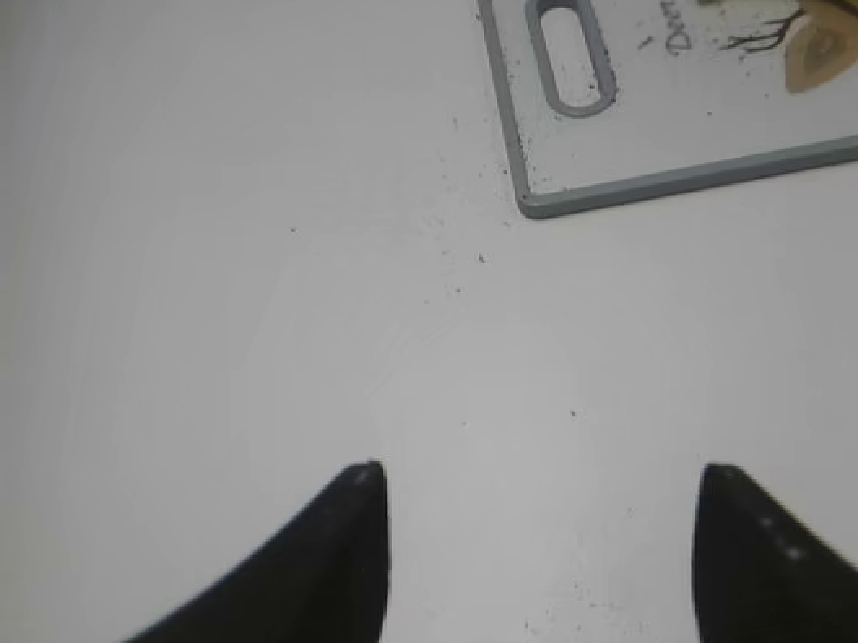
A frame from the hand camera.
Operator: Tell me whether the cutting board located at (683, 174) sits left of the fingers. Reply YES or NO.
Robot: NO
Operator: remaining TCP advance to the cutting board located at (683, 174) in inches?
Robot: Around 12.5 in
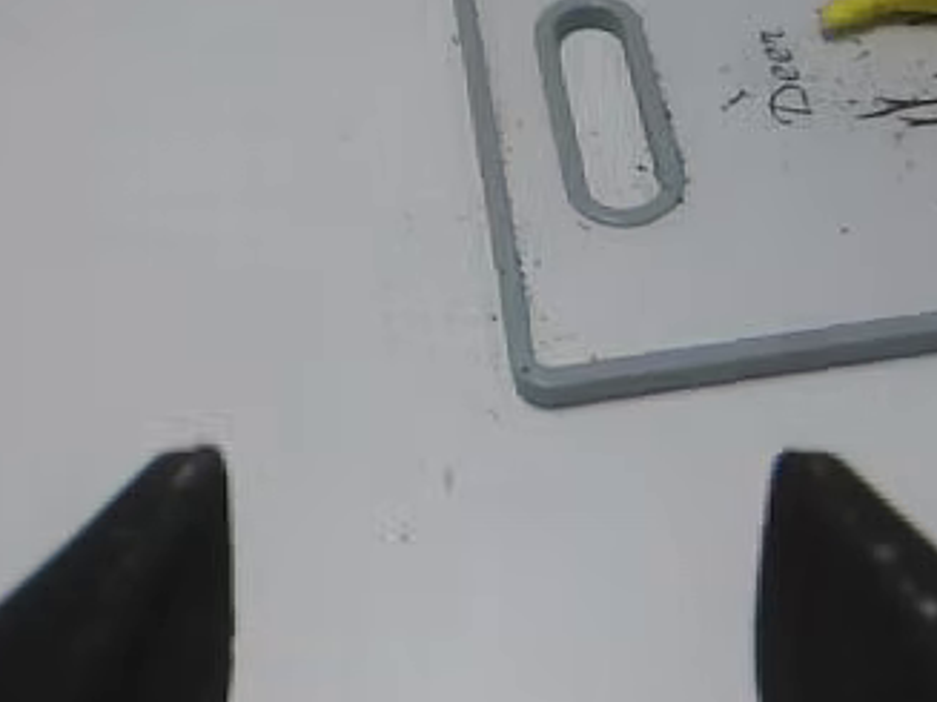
Operator: Tell me whether the board located at (692, 313) sits left of the fingers. Reply YES or NO.
Robot: NO
Operator: remaining TCP advance to the board located at (692, 313) in inches?
Robot: Around 11.7 in
